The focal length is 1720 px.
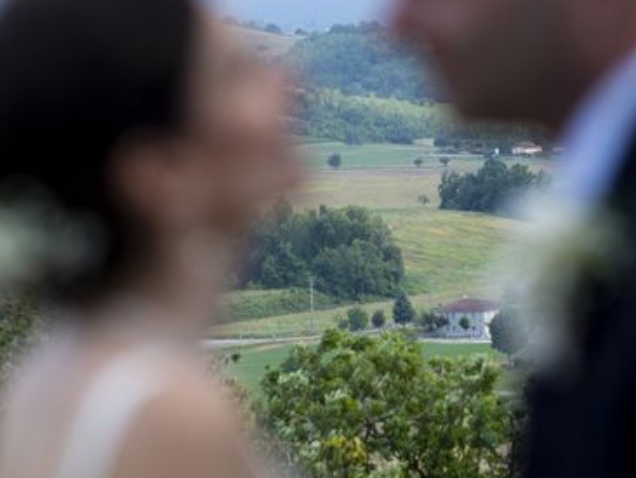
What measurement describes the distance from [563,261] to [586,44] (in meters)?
0.25

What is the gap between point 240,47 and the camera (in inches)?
88.7

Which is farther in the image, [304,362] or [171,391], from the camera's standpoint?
[304,362]

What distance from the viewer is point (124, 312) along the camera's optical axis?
2205mm

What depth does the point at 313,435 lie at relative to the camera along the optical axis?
29.9 metres

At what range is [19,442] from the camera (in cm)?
219

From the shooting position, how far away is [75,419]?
2.09 metres

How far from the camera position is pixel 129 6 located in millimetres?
2163

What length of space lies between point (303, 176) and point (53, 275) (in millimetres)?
351

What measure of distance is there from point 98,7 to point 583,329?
756mm

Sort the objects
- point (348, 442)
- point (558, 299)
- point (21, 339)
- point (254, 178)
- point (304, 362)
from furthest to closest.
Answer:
1. point (304, 362)
2. point (348, 442)
3. point (21, 339)
4. point (254, 178)
5. point (558, 299)

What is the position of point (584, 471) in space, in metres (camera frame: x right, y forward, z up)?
(0.27, 1.75, -0.24)

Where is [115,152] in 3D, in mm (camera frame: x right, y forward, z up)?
(-252, 2145, 108)

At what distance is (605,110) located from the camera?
6.09ft

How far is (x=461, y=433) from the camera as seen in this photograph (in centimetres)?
3145

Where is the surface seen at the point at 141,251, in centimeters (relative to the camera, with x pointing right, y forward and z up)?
(-23, 221, -2)

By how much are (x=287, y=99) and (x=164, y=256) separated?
0.27 m

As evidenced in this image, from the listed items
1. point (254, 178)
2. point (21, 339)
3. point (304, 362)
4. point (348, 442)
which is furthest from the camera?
point (304, 362)

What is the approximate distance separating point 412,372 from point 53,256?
2912 cm

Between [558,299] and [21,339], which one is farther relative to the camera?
[21,339]

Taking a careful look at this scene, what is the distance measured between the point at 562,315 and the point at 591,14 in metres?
0.33

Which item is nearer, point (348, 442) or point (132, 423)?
point (132, 423)

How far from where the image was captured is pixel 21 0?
218 cm
